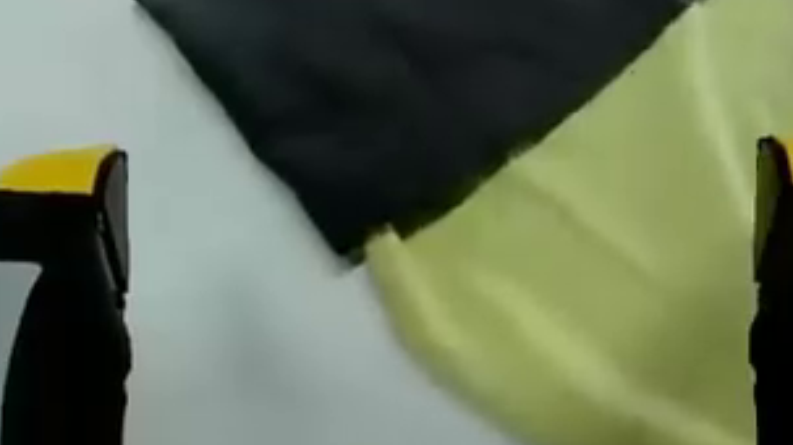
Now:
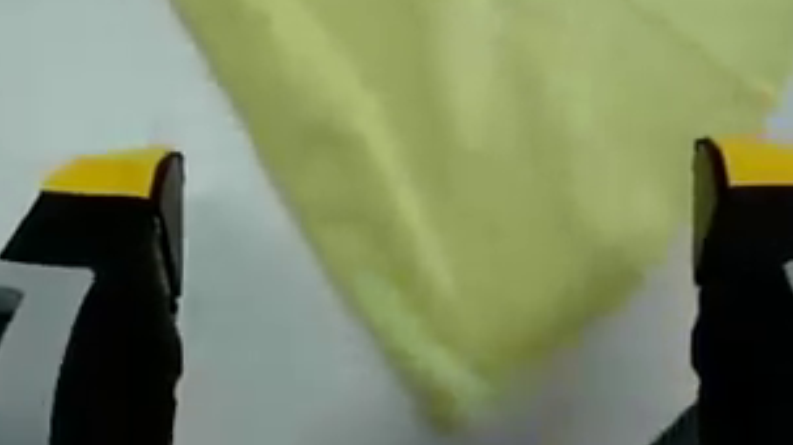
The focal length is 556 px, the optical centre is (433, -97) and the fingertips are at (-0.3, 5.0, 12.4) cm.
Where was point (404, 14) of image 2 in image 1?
[725, 353]
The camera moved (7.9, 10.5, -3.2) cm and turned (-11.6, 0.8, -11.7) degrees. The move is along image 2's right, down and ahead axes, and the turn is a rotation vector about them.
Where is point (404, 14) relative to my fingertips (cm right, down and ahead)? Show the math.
In image 1: (725, 353)
Lens distortion: too large to triangulate
Depth ≈ 18.2 cm
Right of the camera = (x - centre x) × depth / focal length = (404 - 433) × 18.2 / 556 = -0.9 cm
Down from the camera = (y - centre y) × depth / focal length = (14 - (-97)) × 18.2 / 556 = 3.6 cm
Offset = (right, down, depth) - fingertips = (-0.9, 3.6, 18.2) - (-0.3, 5.0, 12.4) = (-0.6, -1.4, 5.8) cm
Would closing now pinch that exact spot? no
